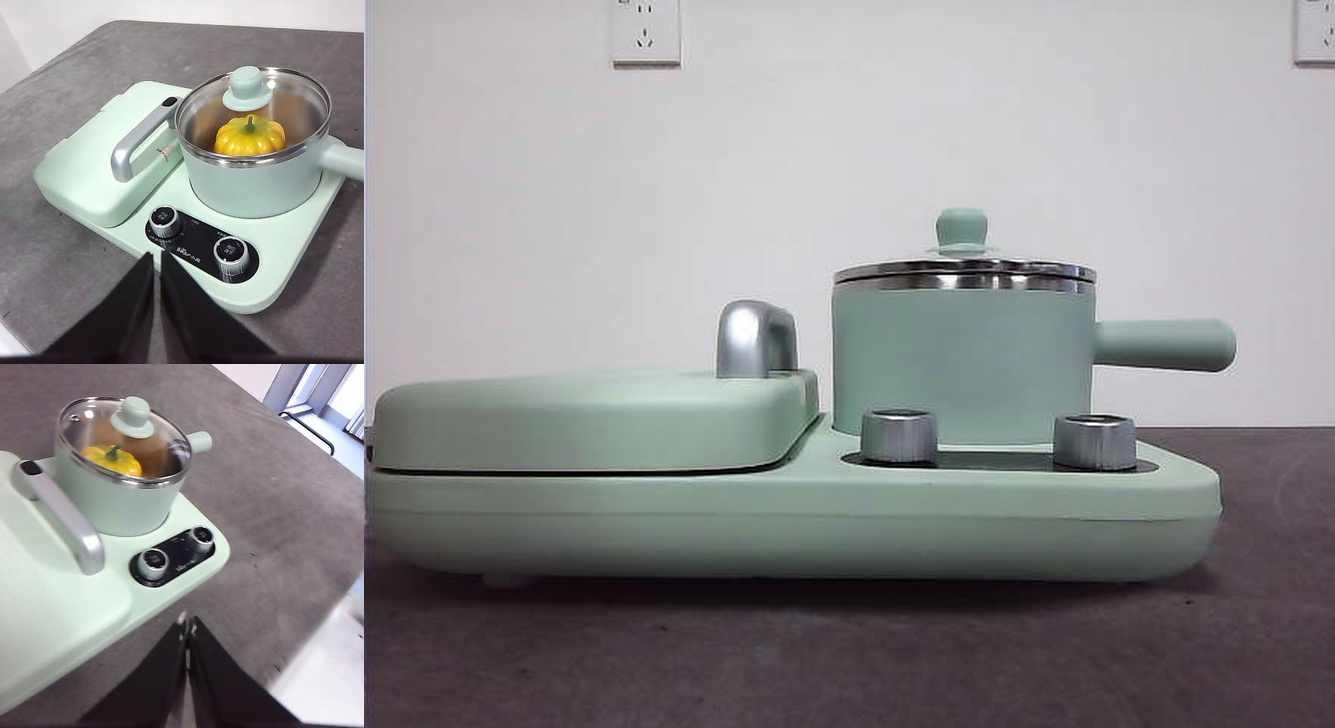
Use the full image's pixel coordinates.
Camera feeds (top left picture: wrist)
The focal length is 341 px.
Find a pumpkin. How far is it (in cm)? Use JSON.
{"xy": [249, 136], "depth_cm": 38.9}
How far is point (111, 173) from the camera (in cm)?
43.1
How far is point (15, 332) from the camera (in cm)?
41.3
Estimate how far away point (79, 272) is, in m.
0.449
